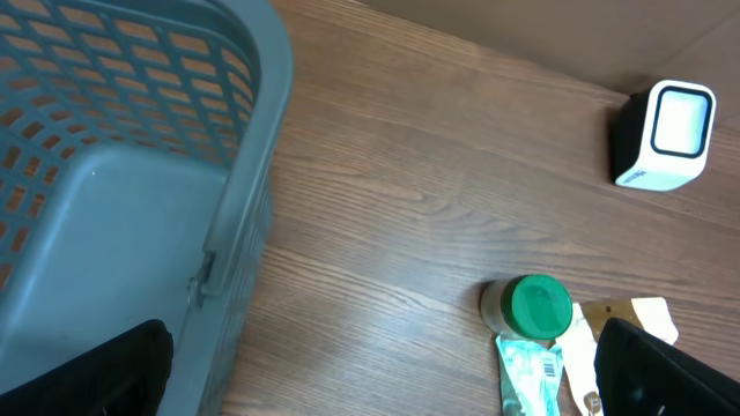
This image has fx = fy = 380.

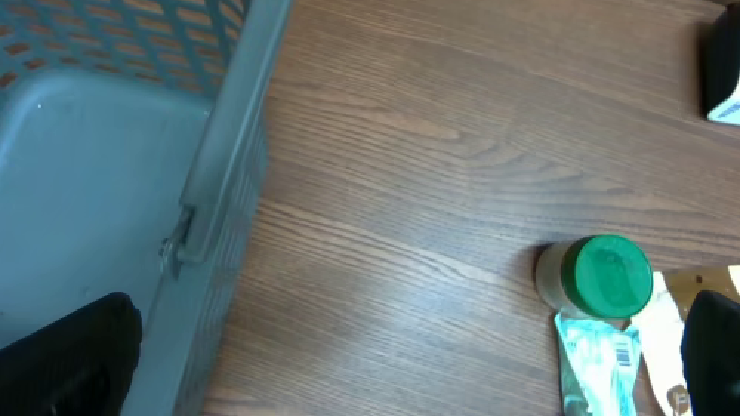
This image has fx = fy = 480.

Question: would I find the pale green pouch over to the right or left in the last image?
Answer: Right

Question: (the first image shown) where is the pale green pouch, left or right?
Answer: Right

